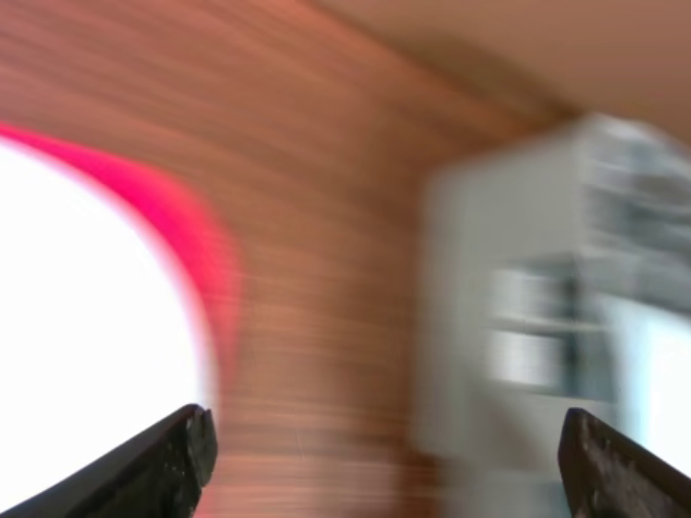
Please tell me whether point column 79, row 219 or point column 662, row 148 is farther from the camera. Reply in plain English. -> The more distant is point column 662, row 148.
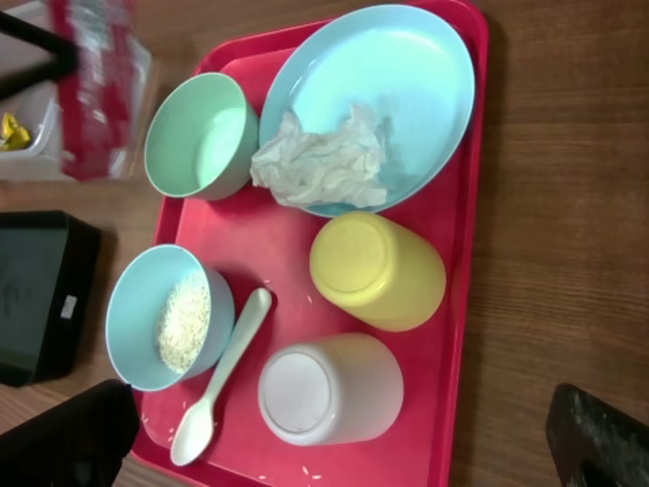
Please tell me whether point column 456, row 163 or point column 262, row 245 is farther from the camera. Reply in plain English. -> The more distant is point column 262, row 245.
